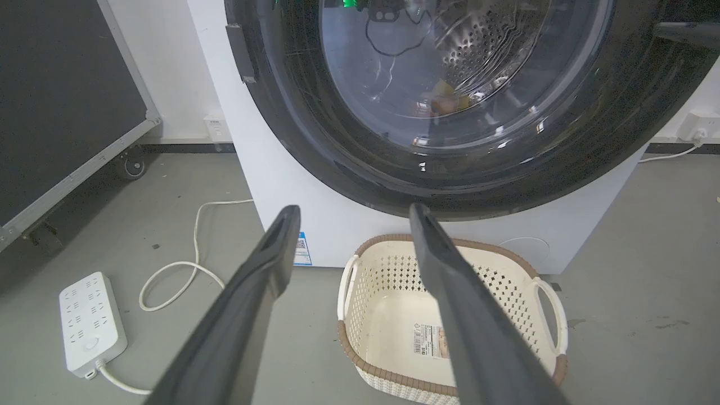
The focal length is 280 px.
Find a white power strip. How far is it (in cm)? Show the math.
Position in the image: (93, 333)
Endpoints: (62, 333), (119, 318)
Apparent size = √((119 - 62)² + (333 - 318)²) = 59 px
Real size ≈ 11.7 cm
Depth = focal length × real size / apparent size = 280 × 11.7 / 59 = 55.5 cm
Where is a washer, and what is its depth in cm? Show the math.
Position in the image: (481, 108)
Endpoints: (232, 136), (651, 136)
Apparent size = 651 - 232 = 419 px
Real size ≈ 54.1 cm
Depth = focal length × real size / apparent size = 280 × 54.1 / 419 = 36.2 cm
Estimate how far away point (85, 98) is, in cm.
75.1
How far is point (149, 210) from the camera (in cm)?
85.7
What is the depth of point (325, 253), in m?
0.578
